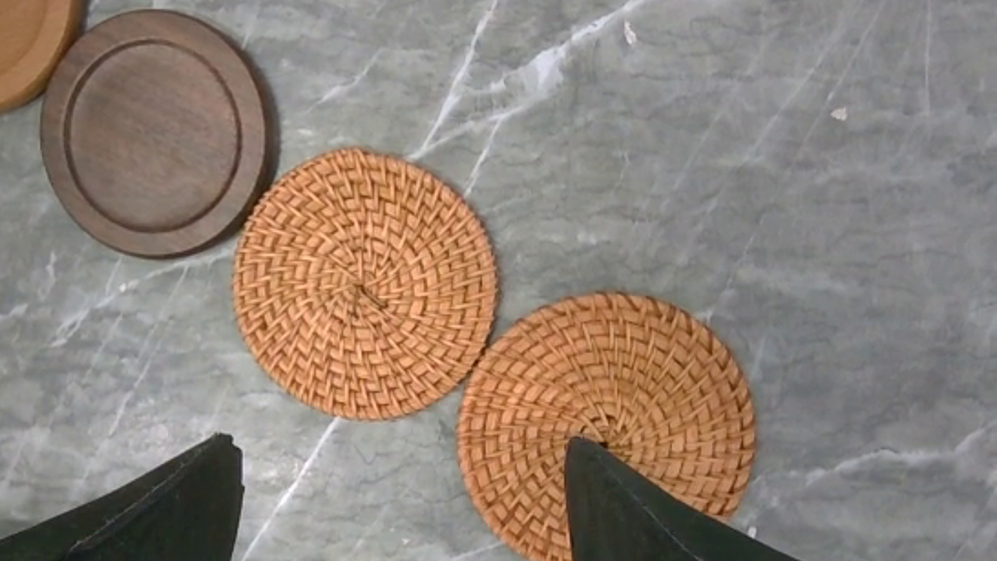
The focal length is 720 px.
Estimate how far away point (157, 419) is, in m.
0.285
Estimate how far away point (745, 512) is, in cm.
26.4
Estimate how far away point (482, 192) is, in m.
0.260
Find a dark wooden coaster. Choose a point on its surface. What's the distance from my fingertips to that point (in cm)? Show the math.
Where the fingertips would meet: pixel (400, 455), depth ≈ 14.9 cm
Dark wooden coaster: pixel (154, 132), depth ≈ 26.4 cm
Forward = object depth - fingertip depth = 26.4 - 14.9 = 11.5 cm
Right of the fingertips ≈ -9.5 cm
Down from the fingertips ≈ -10.5 cm
Straight-line distance = √(forward² + right² + down²) = √(11.5² + (-9.5)² + (-10.5)²) = 18.2 cm
